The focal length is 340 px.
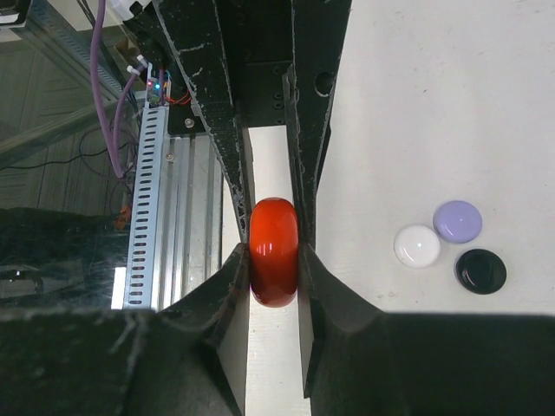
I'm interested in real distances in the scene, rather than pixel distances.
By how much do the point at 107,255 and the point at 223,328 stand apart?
0.448 meters

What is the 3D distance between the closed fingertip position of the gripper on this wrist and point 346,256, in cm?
26.9

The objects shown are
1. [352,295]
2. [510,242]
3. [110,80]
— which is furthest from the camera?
[110,80]

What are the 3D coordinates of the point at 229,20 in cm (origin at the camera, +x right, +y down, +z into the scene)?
(-1.9, -7.5, 13.2)

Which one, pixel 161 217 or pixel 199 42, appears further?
pixel 161 217

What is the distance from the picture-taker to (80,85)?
76.5cm

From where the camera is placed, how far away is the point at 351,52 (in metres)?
0.473

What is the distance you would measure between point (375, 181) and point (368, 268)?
108mm

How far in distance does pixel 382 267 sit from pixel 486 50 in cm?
32.0

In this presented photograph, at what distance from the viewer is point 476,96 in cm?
42.7

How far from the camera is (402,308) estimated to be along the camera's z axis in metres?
0.378

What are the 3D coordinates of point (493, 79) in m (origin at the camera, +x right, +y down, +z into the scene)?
(0.276, -0.169, 0.429)

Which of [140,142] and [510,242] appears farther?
[140,142]

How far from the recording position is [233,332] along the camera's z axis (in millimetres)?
83

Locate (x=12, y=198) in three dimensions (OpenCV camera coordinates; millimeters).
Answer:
(-484, -21, 607)

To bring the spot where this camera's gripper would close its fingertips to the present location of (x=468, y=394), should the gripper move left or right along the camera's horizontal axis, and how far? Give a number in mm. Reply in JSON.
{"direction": "right", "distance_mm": 18}

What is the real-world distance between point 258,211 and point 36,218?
0.495 m

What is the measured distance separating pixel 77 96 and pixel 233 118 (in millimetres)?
770

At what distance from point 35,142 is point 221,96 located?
713 mm

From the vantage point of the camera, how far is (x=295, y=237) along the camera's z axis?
137mm

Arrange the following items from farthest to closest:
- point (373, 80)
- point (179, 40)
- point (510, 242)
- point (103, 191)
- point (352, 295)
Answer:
point (103, 191) > point (373, 80) > point (510, 242) > point (179, 40) > point (352, 295)

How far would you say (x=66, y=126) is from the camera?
0.693 meters

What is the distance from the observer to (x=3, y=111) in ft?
2.249

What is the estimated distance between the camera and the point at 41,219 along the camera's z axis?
490 millimetres

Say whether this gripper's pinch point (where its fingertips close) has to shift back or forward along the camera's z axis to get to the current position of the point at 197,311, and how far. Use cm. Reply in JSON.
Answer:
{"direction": "back", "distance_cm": 7.3}

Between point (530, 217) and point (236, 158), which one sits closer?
point (236, 158)

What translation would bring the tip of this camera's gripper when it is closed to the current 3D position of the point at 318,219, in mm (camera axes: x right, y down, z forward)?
(51, -6, 270)
